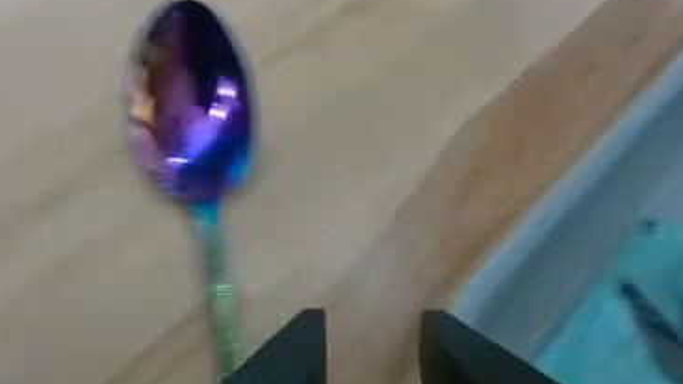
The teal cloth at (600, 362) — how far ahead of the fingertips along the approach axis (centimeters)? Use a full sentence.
For the fingertips to be even with the teal cloth at (600, 362), the arm must advance 10.6cm.
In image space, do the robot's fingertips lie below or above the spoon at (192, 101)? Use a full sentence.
In the picture, the robot's fingertips are below the spoon at (192, 101).
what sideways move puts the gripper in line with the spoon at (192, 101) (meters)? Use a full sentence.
Lining my fingers up with the spoon at (192, 101) takes a sideways move of 0.054m left.
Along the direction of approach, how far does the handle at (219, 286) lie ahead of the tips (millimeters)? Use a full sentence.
In the gripper's forward direction, the gap from the tips to the handle at (219, 286) measures 90mm.
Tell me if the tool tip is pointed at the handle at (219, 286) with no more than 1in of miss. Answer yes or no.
No
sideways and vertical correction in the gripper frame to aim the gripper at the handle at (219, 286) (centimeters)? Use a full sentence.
Aligning the claw with the handle at (219, 286) in the end effector's frame takes 4.6cm left and 3.0cm down.
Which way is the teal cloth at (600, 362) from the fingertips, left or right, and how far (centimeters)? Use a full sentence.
The lateral move that lines the hand up with the teal cloth at (600, 362) is 9.6cm right.
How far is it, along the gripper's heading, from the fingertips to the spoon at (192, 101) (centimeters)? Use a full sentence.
The approach-axis offset between the TCP and the spoon at (192, 101) is 10.3cm.
